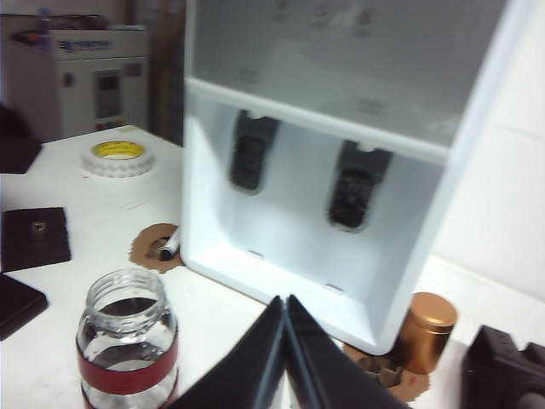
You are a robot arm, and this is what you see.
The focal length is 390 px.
Depth estimate for the surface at [40, 176], please. [metres] Answer in JSON.
Answer: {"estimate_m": 0.598}
How far is it from the surface at [40, 176] over to the surface at [280, 148]? [metres] Answer in JSON.
Answer: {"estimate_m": 0.432}
How far is the surface at [277, 112] from where the picture was taken? [metres] Answer in JSON.
Answer: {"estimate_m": 0.299}
Check whether the distance from the camera to the surface at [280, 148] exceeds 0.21 m. Answer in JSON.
Answer: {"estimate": true}
If I'm looking through this camera, how far away is the surface at [373, 70]? [metres] Answer in JSON.
Answer: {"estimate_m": 0.261}
Camera-to-surface at [104, 118] range? [metres] Answer in JSON.
Answer: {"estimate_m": 1.765}
How far does the camera sit from the surface at [396, 391]? [metres] Answer in JSON.
Answer: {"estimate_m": 0.350}
